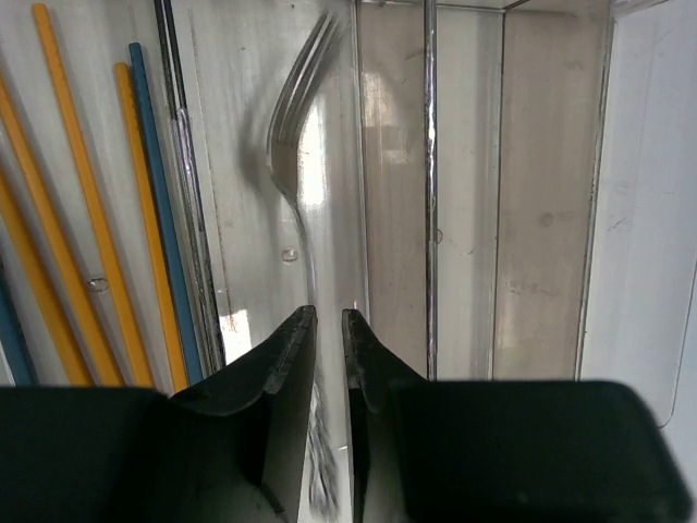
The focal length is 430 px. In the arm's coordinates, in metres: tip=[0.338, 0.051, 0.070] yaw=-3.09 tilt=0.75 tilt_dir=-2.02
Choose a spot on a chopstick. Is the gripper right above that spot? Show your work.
Chopstick: at (107, 250)
Spot straight below the gripper: (285, 279)
Gap right in the image ≈ -0.071 m
Gap up in the image ≈ 0.019 m
Image right, in the arm's axes = (cos(yaw), sin(yaw)) = (cos(-3.09), sin(-3.09)) = (-0.999, -0.052)
Image up, in the arm's axes = (-sin(yaw), cos(yaw)) = (0.052, -0.999)
Move = gap right × image right + gap up × image up = -0.071 × (-0.999, -0.052) + 0.019 × (0.052, -0.999) = (0.072, -0.015) m
Goal = tip + move = (0.338, 0.051) + (0.072, -0.015) = (0.410, 0.036) m
Distance to move = √(0.072² + (-0.015)²) = 0.074 m
Lined up (within 0.02 m)? 0.074 ≥ 0.02, so no
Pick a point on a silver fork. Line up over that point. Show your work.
Silver fork: at (313, 62)
Spot straight below the gripper: (285, 279)
Gap right in the image ≈ 0.015 m
Gap up in the image ≈ 0.093 m
Image right, in the arm's axes = (cos(yaw), sin(yaw)) = (cos(-3.09), sin(-3.09)) = (-0.999, -0.052)
Image up, in the arm's axes = (-sin(yaw), cos(yaw)) = (0.052, -0.999)
Move = gap right × image right + gap up × image up = 0.015 × (-0.999, -0.052) + 0.093 × (0.052, -0.999) = (-0.010, -0.094) m
Goal = tip + move = (0.338, 0.051) + (-0.010, -0.094) = (0.328, -0.043) m
Distance to move = √((-0.010)² + (-0.094)²) = 0.095 m
Lined up before moving (within 0.02 m)? 0.095 ≥ 0.02, so no
